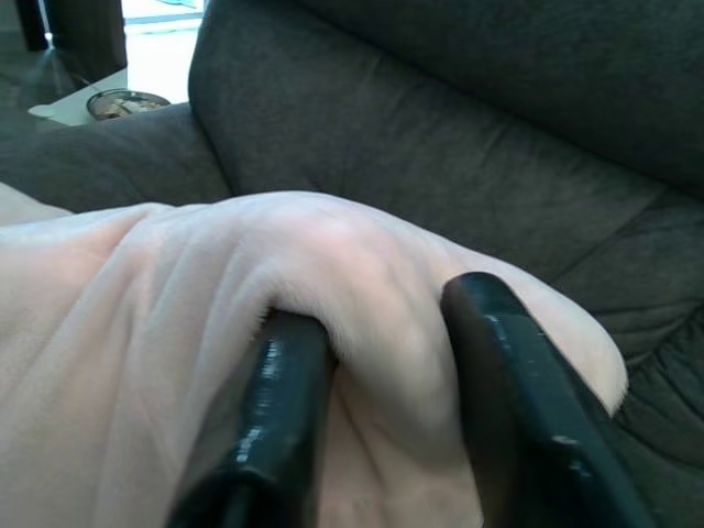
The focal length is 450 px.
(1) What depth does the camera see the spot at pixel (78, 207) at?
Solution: That's 0.438 metres.
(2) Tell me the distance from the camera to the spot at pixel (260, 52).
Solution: Around 0.497 metres.
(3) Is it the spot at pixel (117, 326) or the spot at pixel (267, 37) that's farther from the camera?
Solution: The spot at pixel (267, 37) sits farther back.
